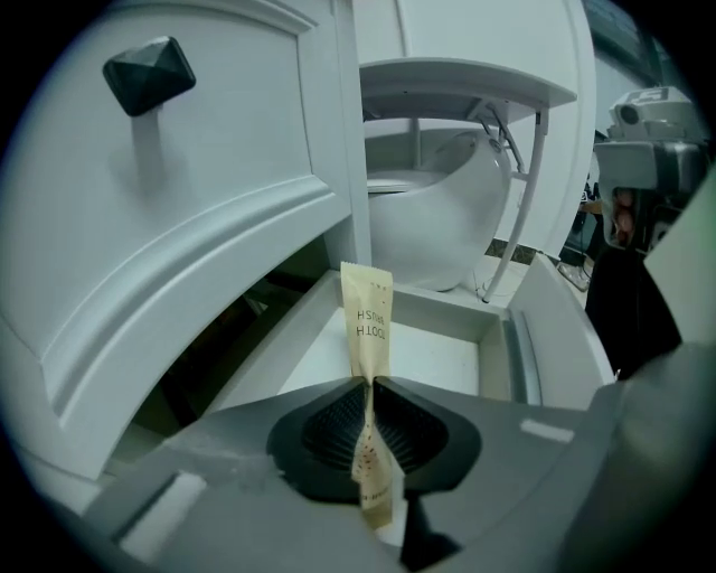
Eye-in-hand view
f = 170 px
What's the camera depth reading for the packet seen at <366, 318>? Somewhere near 4.9 inches.
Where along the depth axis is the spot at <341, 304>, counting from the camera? It's roughly 9.8 inches from the lens.
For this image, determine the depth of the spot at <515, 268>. Roughly 28.3 inches from the viewpoint.
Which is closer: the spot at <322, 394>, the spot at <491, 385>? The spot at <322, 394> is nearer.
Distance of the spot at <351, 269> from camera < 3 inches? No
